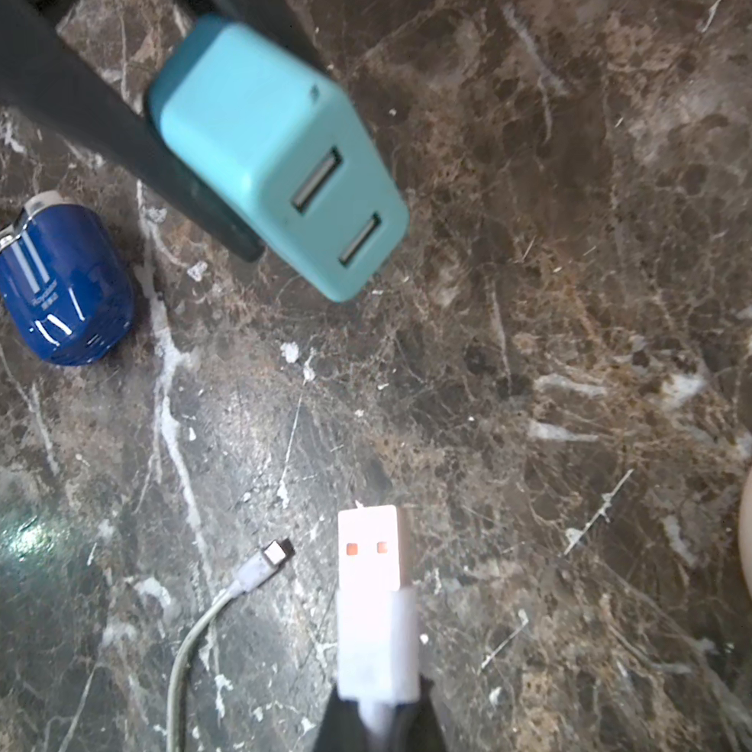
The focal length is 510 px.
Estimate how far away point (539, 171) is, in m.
0.196
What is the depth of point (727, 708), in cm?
15.8
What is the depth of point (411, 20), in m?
0.221
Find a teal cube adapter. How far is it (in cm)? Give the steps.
Pixel: (259, 123)
Edges: (230, 205), (342, 91)
Apparent size = √((342 - 230)² + (205 - 91)²) = 160 px
Real size ≈ 2.6 cm
Distance = focal length × real size / apparent size = 510 × 2.6 / 160 = 8.3 cm
